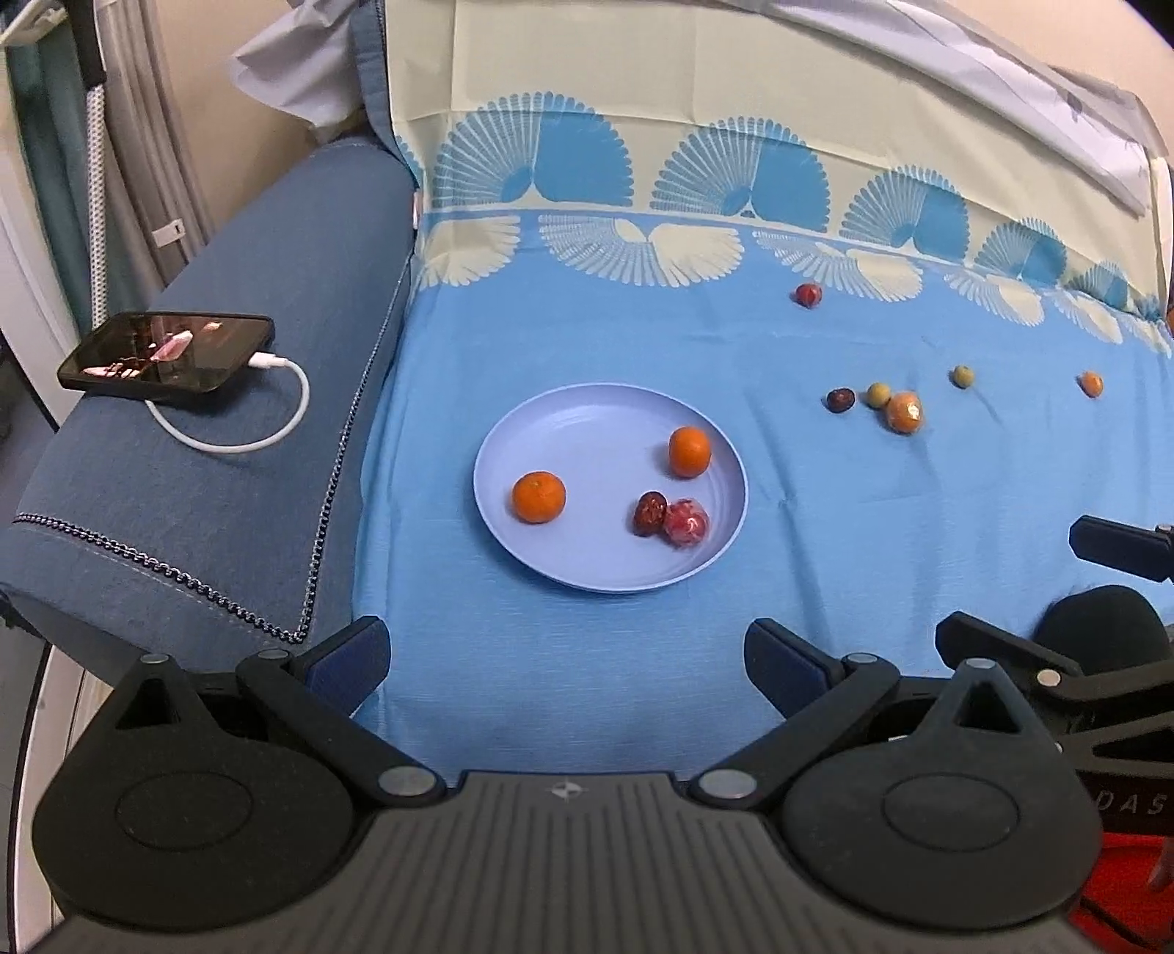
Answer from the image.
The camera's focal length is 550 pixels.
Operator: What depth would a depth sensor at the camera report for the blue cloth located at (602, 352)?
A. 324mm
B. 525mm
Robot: B. 525mm
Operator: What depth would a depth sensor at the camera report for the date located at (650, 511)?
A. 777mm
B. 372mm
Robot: B. 372mm
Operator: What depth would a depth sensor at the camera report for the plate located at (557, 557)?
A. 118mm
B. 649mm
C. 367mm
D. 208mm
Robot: C. 367mm
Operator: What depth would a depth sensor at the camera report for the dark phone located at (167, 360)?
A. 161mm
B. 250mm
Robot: B. 250mm
